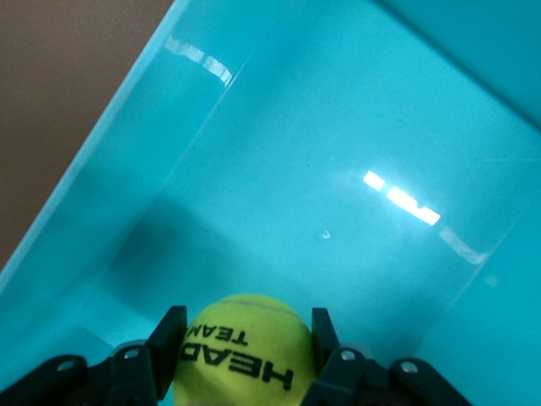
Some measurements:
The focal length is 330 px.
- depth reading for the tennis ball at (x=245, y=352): 12.1 cm
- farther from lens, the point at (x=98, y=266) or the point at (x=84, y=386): The point at (x=98, y=266)
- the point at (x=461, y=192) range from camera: 23.3 cm
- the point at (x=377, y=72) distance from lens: 22.1 cm
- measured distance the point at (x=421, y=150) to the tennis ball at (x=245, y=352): 18.2 cm
